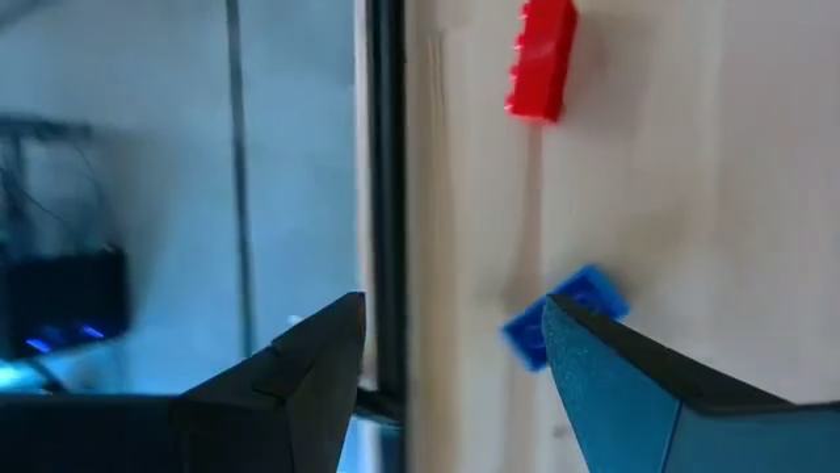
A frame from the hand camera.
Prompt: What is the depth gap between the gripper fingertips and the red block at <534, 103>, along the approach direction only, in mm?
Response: Looks like 139mm.

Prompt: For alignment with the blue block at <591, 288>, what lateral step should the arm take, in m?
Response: My estimate is 0.080m right.

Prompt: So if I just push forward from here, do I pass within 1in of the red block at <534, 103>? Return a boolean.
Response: false

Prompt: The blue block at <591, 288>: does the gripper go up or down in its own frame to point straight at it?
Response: You'd move down.

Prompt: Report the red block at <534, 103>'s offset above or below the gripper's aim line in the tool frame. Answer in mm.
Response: Move 47mm up.

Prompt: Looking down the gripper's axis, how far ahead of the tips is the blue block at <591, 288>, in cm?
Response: 10.9cm or so.

